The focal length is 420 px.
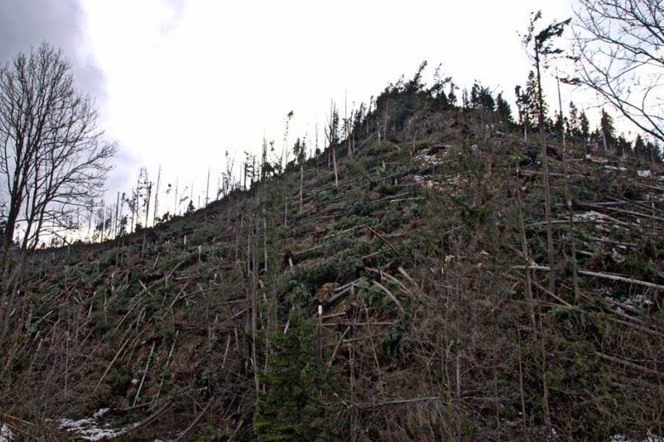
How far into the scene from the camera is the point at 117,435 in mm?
12763

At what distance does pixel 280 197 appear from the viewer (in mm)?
15036

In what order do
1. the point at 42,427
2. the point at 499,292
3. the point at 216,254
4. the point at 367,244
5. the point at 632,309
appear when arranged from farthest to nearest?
the point at 216,254, the point at 367,244, the point at 632,309, the point at 499,292, the point at 42,427

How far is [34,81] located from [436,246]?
10.7 meters

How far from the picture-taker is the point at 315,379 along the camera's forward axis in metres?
9.41

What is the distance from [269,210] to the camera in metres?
14.8

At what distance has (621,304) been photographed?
436 inches

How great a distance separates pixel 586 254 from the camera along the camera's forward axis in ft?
45.1

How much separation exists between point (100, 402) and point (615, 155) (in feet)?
112

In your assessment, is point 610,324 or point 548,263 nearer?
point 610,324

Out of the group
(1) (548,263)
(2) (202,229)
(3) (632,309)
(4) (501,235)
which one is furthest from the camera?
(2) (202,229)

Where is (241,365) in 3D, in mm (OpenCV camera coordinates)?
(-2940, 4711, 13740)

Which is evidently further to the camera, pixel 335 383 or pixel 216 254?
pixel 216 254

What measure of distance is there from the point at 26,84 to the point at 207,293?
11.2m

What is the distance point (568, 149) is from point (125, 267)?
101 ft

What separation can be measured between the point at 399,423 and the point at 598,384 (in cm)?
407

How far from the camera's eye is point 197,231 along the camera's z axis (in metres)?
33.9

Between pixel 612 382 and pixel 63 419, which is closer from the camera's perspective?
pixel 612 382

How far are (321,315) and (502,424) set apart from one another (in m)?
6.73

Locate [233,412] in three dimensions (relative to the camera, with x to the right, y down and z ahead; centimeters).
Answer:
(-301, 583, 1286)

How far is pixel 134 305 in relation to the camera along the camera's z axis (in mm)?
21348

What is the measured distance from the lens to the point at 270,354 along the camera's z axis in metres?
9.93

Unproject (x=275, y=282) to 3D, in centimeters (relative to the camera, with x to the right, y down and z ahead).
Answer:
(-174, 190, 1304)
